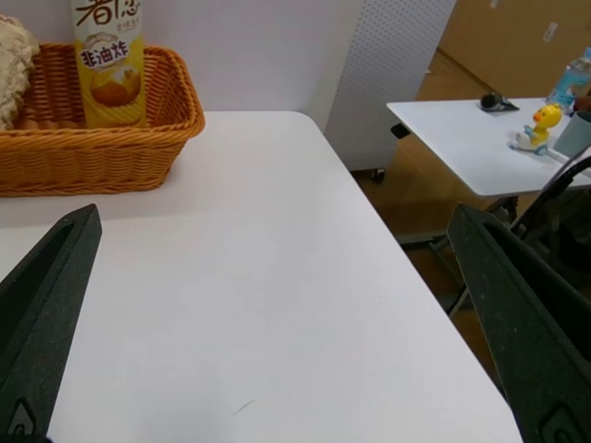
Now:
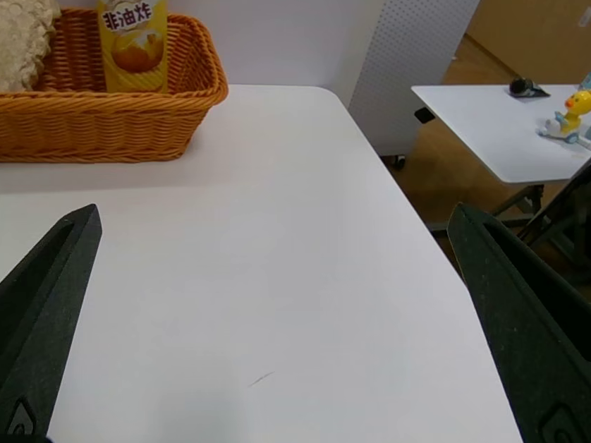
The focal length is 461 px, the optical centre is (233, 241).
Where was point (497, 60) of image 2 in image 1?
[470, 73]
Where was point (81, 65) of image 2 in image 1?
[60, 98]
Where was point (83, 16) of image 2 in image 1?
[62, 51]
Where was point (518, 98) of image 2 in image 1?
[489, 112]
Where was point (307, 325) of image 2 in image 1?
[288, 351]
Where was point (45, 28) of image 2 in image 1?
[24, 65]
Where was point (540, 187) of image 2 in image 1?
[514, 198]
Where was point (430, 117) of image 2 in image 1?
[406, 133]
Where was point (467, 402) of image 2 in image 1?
[444, 421]
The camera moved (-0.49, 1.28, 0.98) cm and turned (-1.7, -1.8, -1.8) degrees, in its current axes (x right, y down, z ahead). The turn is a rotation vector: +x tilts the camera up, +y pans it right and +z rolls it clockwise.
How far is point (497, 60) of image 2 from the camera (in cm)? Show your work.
In image 1: (470, 73)
Lens distortion: small
With the camera's turn undone = (470, 73) rotated by (1.7, 1.8, 1.8) degrees = (497, 62)
Parallax in y = 62 - 60 = 2 px, too small to triangulate
Estimated depth ≈ 288.3 cm
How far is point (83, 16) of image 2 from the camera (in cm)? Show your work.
In image 1: (62, 51)
Lens distortion: small
With the camera's turn undone = (62, 51) rotated by (1.7, 1.8, 1.8) degrees = (82, 32)
Parallax in y = 32 - 16 = 16 px
Pixels from centre = 32 - 241 = -209 px
Depth = (focal length × move down - pixels from centre × move ahead) / parallax = (461 × 1.28 - (-209) × 0.98) / 16 = (590.08 - (-204.82)) / 16 = 794.9 / 16 = 49.7 cm
